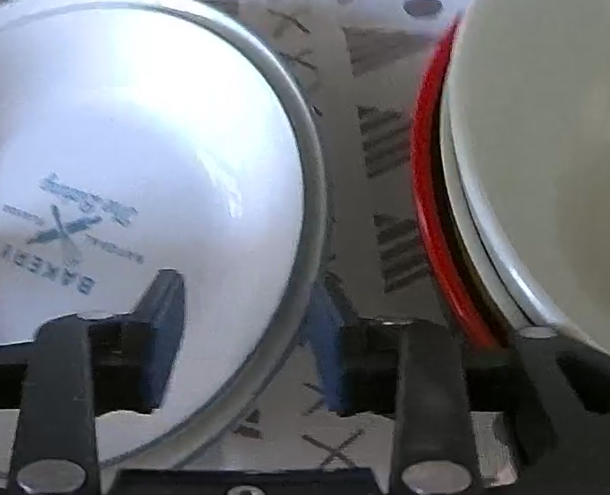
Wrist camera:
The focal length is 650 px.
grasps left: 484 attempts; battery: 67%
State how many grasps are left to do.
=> There are 484 grasp attempts left.
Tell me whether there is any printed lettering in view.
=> Yes, there is.
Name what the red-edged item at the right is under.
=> Pale, off-white dishes.
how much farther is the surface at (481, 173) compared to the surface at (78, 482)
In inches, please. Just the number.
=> 3.3
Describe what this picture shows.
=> A black gripper is held over a patterned surface with a white dish bearing blue bakery lettering on the left and a stack of pale and red dishes on the right.
